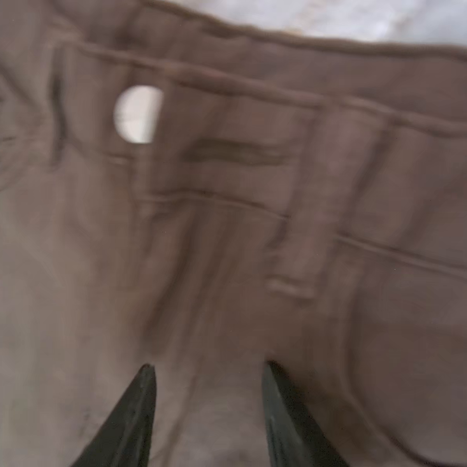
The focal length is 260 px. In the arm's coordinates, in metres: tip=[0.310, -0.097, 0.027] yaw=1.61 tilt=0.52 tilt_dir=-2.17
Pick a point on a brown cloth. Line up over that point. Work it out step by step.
Brown cloth: pixel (350, 221)
Spot straight below the gripper: (217, 360)
Gap right in the picture ≈ 0.043 m
Gap up in the picture ≈ 0.054 m
Picture right, in the arm's axes = (cos(yaw), sin(yaw)) = (cos(1.61), sin(1.61)) = (-0.039, 0.999)
Picture up, in the arm's axes = (-sin(yaw), cos(yaw)) = (-0.999, -0.039)
Move = gap right · picture right + gap up · picture up = 0.043 · (-0.039, 0.999) + 0.054 · (-0.999, -0.039) = (-0.056, 0.041) m
Goal = tip + move = (0.310, -0.097) + (-0.056, 0.041) = (0.254, -0.056) m
Distance to move = √((-0.056)² + 0.041²) = 0.069 m
Lined up before the move (within 0.02 m)? 0.069 ≥ 0.02, so no
